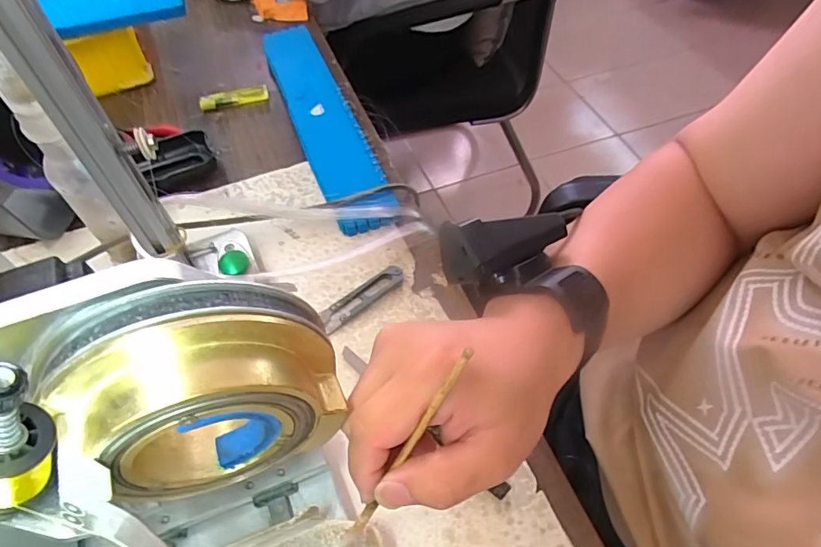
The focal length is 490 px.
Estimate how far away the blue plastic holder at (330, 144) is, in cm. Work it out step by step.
Edge pixels: (277, 29), (375, 228)
Actual span ~ 24.0 cm
Apparent span = sqrt((375 - 277)**2 + (228 - 29)**2) = 222 px
Distance = focal length * actual span / apparent span = 490 * 24.0 / 222 = 53.0 cm
